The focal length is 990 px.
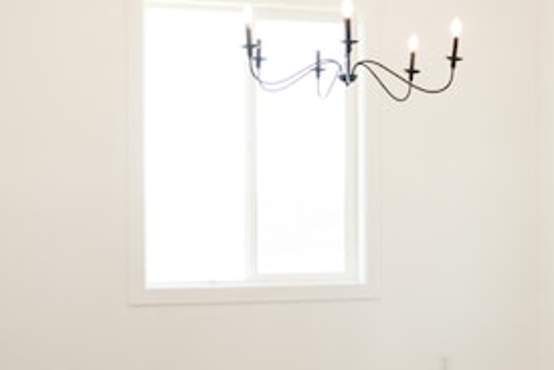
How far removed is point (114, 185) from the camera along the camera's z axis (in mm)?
5372

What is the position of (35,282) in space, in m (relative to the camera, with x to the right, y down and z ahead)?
(-1.25, 0.51, 5.27)

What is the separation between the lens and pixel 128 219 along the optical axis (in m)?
5.38

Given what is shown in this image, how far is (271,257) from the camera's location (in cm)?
561

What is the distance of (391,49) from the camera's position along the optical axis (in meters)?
5.69

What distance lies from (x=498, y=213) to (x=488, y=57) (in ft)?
3.03

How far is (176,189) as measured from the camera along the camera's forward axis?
18.2 feet

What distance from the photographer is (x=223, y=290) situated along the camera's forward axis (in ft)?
17.9

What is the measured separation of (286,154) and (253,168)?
21 centimetres

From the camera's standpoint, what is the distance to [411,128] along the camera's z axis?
5.70m

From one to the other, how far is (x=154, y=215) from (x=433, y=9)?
1.99 meters

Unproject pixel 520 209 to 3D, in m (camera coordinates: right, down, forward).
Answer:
(1.46, 0.14, 5.84)

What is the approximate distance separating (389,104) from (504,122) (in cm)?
73

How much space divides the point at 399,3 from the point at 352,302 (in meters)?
1.74

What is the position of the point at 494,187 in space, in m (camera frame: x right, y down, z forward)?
(1.29, 0.01, 5.80)

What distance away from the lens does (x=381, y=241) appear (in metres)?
5.64

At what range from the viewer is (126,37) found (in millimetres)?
5407

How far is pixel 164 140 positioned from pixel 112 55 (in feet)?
1.74
